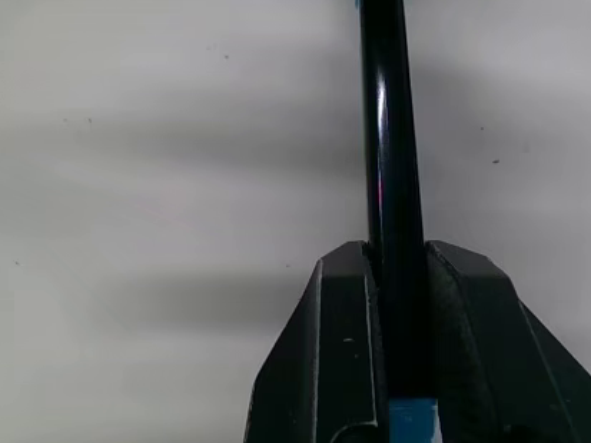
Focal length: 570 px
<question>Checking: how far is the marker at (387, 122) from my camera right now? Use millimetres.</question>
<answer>97 millimetres.</answer>
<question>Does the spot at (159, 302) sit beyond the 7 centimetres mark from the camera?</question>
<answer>Yes.</answer>
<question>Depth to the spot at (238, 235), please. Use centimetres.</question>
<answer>15.7 centimetres.</answer>
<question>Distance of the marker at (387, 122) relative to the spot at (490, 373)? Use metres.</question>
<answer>0.049 metres.</answer>
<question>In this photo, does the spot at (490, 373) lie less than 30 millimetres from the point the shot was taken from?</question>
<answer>No.</answer>
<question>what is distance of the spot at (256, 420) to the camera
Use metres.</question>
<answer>0.061 metres.</answer>
